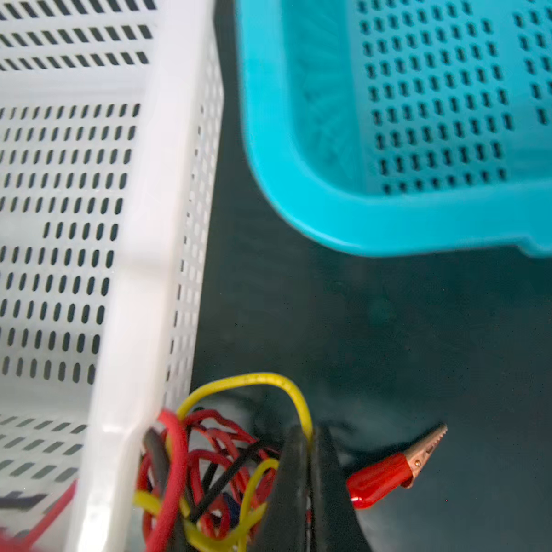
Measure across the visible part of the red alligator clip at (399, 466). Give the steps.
Real size ≈ 1.7 cm
Endpoints: (393, 455), (411, 486)
Size in the image = sqrt((411 - 393)^2 + (486 - 455)^2) = 36 px
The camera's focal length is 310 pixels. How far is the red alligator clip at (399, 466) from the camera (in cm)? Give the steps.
Depth = focal length * real size / size in the image = 310 * 1.7 / 36 = 14.6 cm
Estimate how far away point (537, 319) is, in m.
0.158
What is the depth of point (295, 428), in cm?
9.2
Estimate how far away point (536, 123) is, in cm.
17.2
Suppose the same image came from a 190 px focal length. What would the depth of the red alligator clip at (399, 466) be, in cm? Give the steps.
Depth = focal length * real size / size in the image = 190 * 1.7 / 36 = 9.0 cm
